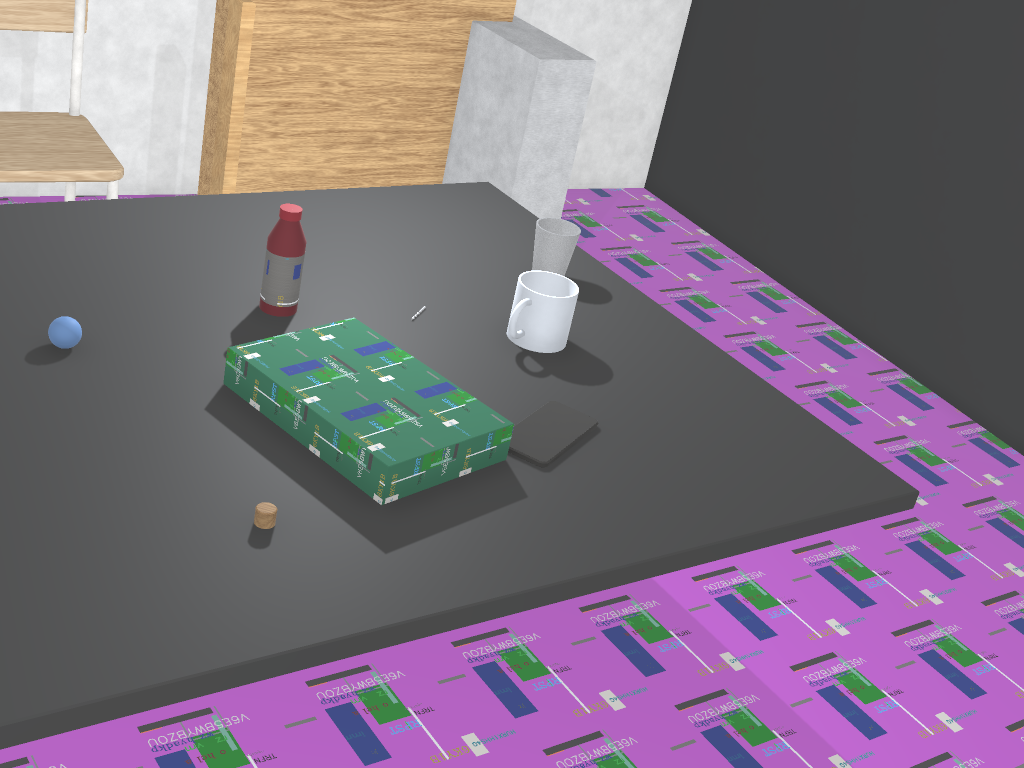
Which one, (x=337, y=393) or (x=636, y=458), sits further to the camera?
(x=636, y=458)

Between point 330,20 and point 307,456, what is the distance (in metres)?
2.562

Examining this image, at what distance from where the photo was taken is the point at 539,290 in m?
2.033

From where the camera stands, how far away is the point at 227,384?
5.668ft

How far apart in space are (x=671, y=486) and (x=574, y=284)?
397mm

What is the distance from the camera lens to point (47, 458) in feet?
4.987

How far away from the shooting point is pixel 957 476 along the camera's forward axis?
12.905 ft

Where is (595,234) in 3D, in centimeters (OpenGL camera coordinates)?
(30.0, 53.7, -503.1)

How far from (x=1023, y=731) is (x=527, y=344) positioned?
164.9 centimetres

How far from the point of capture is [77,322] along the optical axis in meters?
1.727

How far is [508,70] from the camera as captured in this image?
4.071 meters

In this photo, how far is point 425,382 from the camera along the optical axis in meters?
1.730

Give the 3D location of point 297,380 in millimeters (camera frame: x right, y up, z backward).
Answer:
(-256, 4, -1672)

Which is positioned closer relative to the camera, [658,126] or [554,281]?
[554,281]

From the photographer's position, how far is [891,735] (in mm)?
2867

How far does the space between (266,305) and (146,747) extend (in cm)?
94.9

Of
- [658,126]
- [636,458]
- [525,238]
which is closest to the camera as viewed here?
[636,458]
